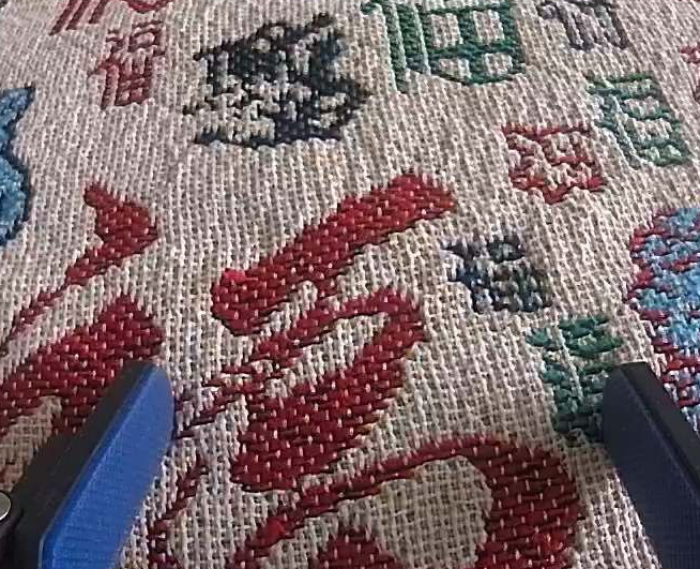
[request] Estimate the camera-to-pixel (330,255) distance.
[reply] 13.9 cm.
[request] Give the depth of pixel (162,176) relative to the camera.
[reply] 15.3 cm.
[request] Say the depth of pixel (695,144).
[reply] 14.9 cm.
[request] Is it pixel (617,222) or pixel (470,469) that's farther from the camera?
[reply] Pixel (617,222).
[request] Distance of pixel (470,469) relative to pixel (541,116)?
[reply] 9.0 cm.
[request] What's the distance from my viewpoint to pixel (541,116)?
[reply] 15.6 cm.
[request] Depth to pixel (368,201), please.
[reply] 14.5 cm.
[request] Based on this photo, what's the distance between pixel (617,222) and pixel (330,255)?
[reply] 6.4 cm.
